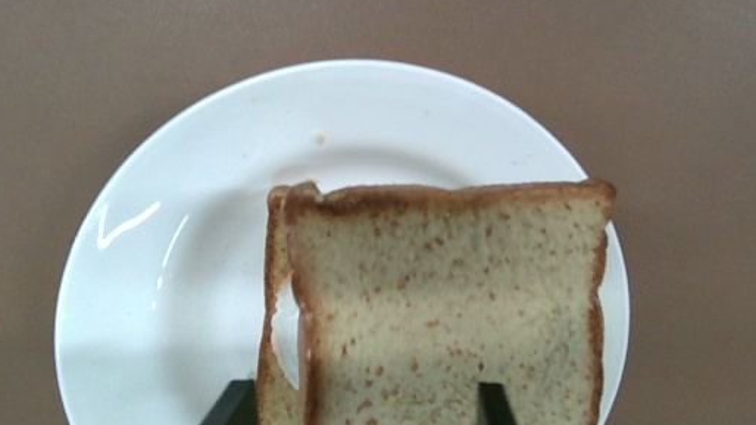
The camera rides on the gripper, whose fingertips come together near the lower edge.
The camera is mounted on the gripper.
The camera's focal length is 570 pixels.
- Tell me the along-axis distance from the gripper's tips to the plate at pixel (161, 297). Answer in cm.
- About 6.7 centimeters.
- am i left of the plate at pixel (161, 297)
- No.
